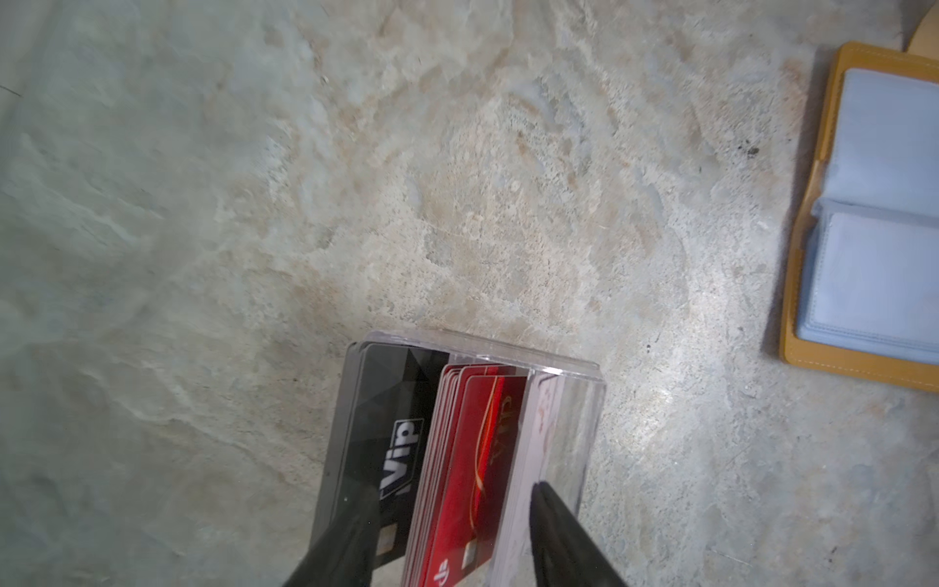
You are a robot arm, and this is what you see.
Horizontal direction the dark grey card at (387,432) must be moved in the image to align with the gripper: right.
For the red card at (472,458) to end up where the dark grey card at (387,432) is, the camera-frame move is 3 cm left, 1 cm up and 1 cm back.
